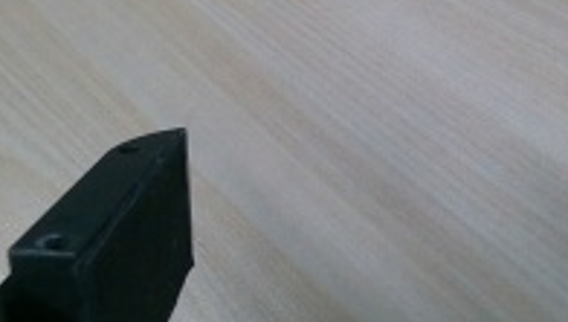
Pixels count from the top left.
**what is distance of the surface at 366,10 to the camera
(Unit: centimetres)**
about 17.2 cm

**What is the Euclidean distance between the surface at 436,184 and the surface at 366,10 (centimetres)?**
about 5.7 cm

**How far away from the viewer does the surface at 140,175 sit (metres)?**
about 0.083 m

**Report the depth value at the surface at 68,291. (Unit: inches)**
about 2.6 in

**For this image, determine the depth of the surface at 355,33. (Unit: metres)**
about 0.168 m

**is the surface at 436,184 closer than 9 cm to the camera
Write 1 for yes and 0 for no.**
0

